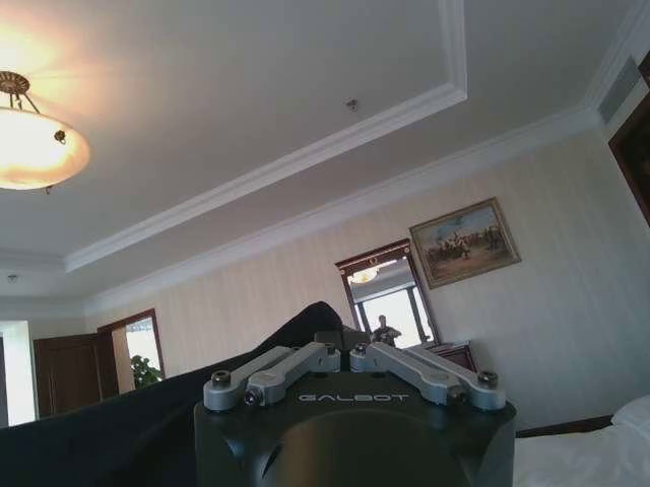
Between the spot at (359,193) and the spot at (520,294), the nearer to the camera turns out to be the spot at (520,294).
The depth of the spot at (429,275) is 3.60 m.
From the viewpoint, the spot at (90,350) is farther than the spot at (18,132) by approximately 3.13 m.
